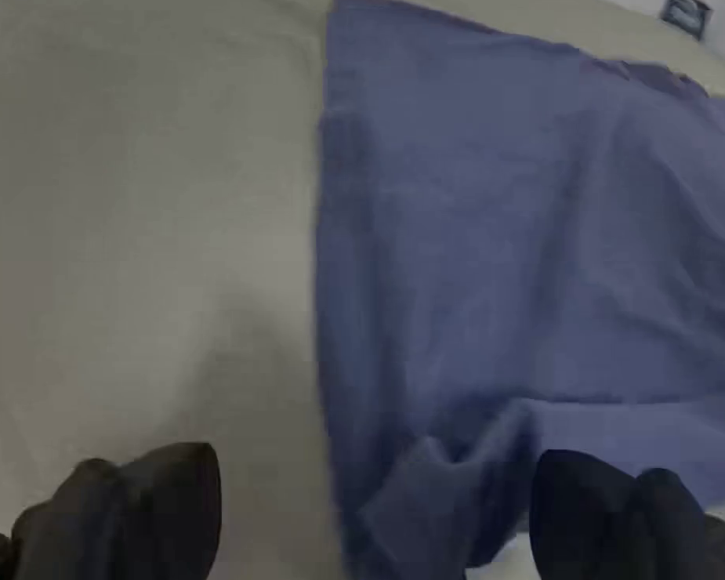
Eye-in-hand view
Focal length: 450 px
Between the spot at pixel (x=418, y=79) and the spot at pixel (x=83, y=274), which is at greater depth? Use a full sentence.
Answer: Between the spot at pixel (x=418, y=79) and the spot at pixel (x=83, y=274), the greater distance from the camera belongs to the spot at pixel (x=418, y=79).
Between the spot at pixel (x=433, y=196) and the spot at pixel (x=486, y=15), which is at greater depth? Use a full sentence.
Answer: Between the spot at pixel (x=433, y=196) and the spot at pixel (x=486, y=15), the greater distance from the camera belongs to the spot at pixel (x=486, y=15).
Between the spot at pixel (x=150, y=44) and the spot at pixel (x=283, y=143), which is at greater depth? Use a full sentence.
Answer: Between the spot at pixel (x=150, y=44) and the spot at pixel (x=283, y=143), the greater distance from the camera belongs to the spot at pixel (x=150, y=44).
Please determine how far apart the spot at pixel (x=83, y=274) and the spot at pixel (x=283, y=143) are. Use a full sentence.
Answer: Measured point to point, the spot at pixel (x=83, y=274) and the spot at pixel (x=283, y=143) are 126 mm apart.
